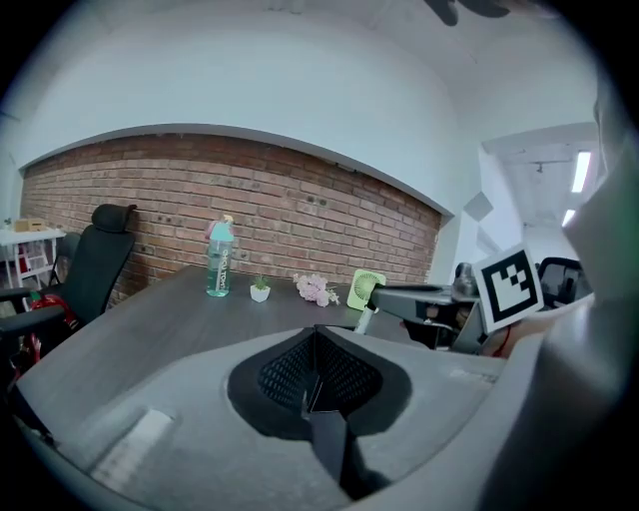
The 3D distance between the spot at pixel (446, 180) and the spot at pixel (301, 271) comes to 128.4 cm.
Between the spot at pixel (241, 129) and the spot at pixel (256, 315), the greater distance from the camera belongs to the spot at pixel (241, 129).
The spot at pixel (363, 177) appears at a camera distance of 85.2 cm.
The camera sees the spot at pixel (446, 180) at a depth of 89.3 cm.
